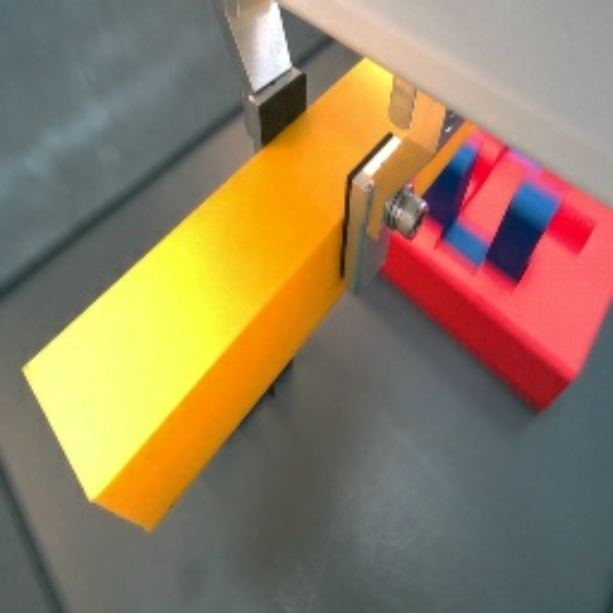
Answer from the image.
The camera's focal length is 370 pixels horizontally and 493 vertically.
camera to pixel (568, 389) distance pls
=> approx. 340 millimeters
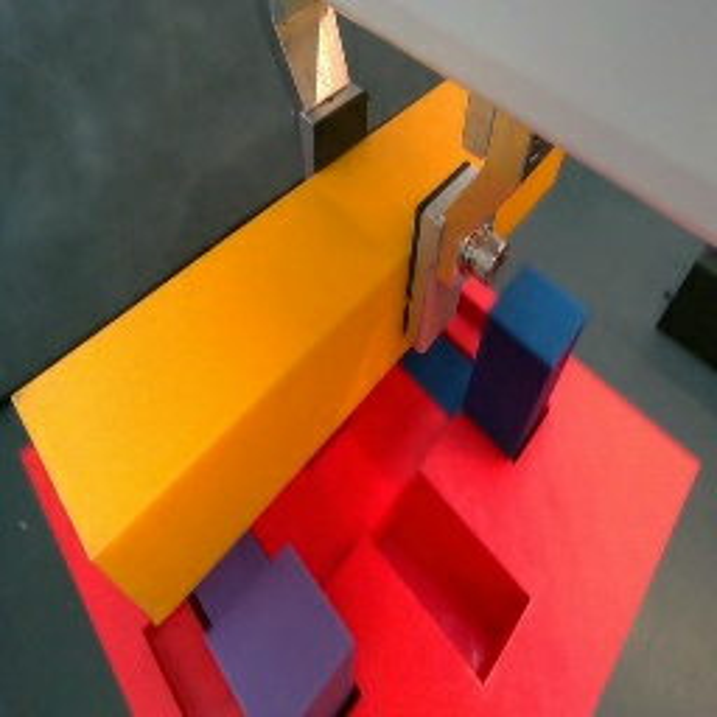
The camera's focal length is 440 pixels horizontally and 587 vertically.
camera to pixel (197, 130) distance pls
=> approx. 337 millimeters
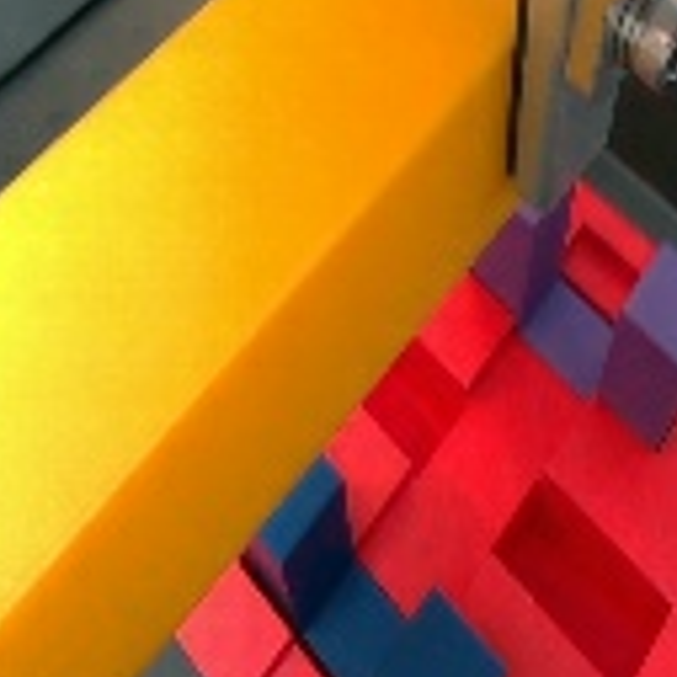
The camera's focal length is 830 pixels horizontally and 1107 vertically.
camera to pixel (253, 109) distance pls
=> approx. 111 millimeters
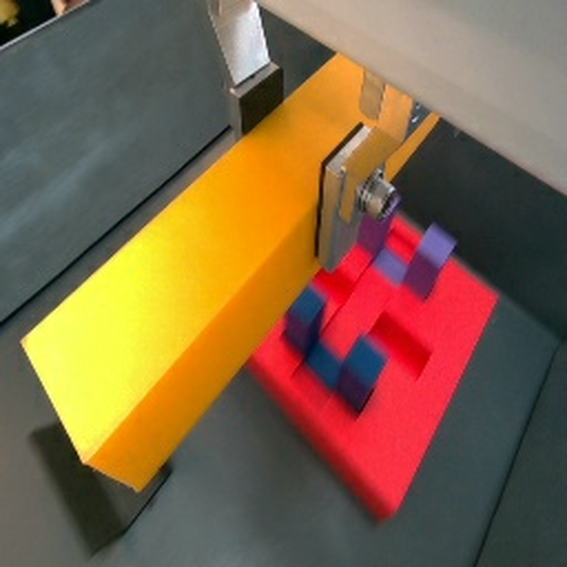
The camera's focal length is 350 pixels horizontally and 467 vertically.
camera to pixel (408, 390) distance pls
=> approx. 356 millimeters
